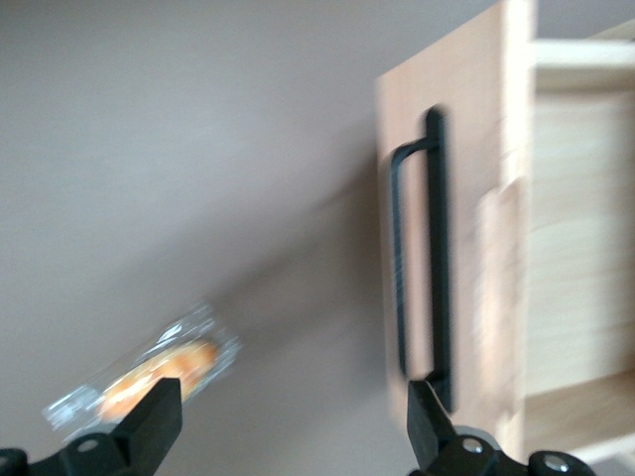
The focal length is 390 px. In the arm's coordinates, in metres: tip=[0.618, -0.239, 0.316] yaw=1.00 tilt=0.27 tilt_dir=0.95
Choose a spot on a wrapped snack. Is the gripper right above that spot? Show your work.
Wrapped snack: at (149, 372)
Spot straight below the gripper: (240, 243)
Error right in the image ≈ -0.109 m
Error up in the image ≈ -0.136 m
Image right, in the arm's axes = (cos(yaw), sin(yaw)) = (cos(1.00), sin(1.00)) = (0.540, 0.841)
Image up, in the arm's axes = (-sin(yaw), cos(yaw)) = (-0.841, 0.540)
Move = error right · image right + error up · image up = -0.109 · (0.540, 0.841) + (-0.136) · (-0.841, 0.540) = (0.056, -0.165) m
New position = tip + move = (0.618, -0.239) + (0.056, -0.165) = (0.674, -0.404) m
Length of the move = √(0.056² + (-0.165)²) = 0.174 m
Lined up (within 0.02 m)? 0.174 ≥ 0.02, so no
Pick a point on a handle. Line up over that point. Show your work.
Handle: at (436, 258)
Spot straight below the gripper: (240, 243)
Error right in the image ≈ 0.113 m
Error up in the image ≈ 0.024 m (measured parallel to the ground, though from here the point appears below the landing spot)
Image right, in the arm's axes = (cos(yaw), sin(yaw)) = (cos(1.00), sin(1.00)) = (0.540, 0.841)
Image up, in the arm's axes = (-sin(yaw), cos(yaw)) = (-0.841, 0.540)
Move = error right · image right + error up · image up = 0.113 · (0.540, 0.841) + 0.024 · (-0.841, 0.540) = (0.041, 0.108) m
New position = tip + move = (0.618, -0.239) + (0.041, 0.108) = (0.659, -0.131) m
Length of the move = √(0.041² + 0.108²) = 0.116 m
Lined up to begin with (within 0.02 m)? 0.116 ≥ 0.02, so no
